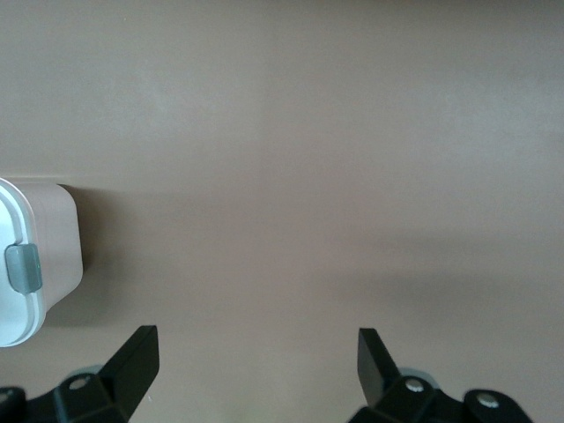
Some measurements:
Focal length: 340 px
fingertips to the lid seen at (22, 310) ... 17.6 inches
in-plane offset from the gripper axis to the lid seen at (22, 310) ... 13.2 inches left / 4.1 inches down
